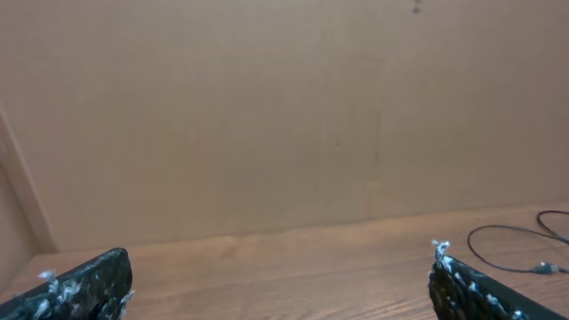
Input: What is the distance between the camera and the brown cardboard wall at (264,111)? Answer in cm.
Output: Roughly 68.2 centimeters.
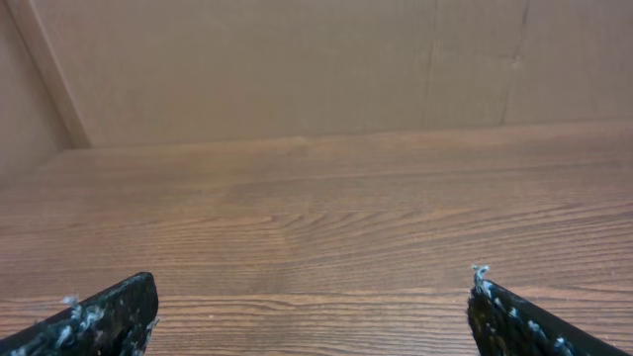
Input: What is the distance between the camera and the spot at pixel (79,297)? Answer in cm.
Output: Roughly 31.5 centimeters.
